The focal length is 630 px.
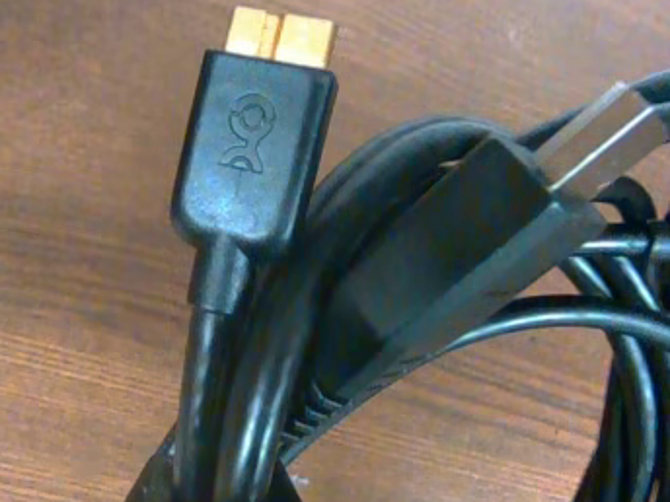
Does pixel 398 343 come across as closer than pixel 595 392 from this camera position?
Yes

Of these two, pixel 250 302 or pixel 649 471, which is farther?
pixel 649 471

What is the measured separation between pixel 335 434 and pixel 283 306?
209 mm

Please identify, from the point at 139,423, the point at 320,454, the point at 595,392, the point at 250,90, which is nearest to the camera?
the point at 250,90

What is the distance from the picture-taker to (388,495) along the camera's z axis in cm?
27.6

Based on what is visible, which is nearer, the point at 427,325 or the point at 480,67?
the point at 427,325

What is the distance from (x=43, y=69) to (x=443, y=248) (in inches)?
9.59

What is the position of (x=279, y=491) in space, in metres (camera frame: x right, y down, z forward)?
(-0.007, 0.031, 0.080)

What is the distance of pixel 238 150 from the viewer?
0.08m

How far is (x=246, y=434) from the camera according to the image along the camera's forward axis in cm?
7.4

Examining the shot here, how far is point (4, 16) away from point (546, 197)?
0.887 ft

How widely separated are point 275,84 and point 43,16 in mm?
244

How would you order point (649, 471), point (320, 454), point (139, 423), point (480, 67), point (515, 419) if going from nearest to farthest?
point (649, 471) → point (139, 423) → point (320, 454) → point (515, 419) → point (480, 67)

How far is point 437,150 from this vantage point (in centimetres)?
9.1

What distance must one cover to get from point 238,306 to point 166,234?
0.20 meters

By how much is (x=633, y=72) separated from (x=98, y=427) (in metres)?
0.38

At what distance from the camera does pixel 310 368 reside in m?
0.08

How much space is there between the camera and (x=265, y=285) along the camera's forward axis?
7.9 centimetres

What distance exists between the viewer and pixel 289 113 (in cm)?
7.7

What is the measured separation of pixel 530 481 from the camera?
30.9 cm

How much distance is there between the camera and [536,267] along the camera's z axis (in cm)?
8.2

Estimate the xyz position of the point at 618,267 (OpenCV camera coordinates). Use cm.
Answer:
(4.9, 0.3, 12.1)

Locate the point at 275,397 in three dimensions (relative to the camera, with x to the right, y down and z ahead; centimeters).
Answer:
(-0.7, 1.8, 7.5)
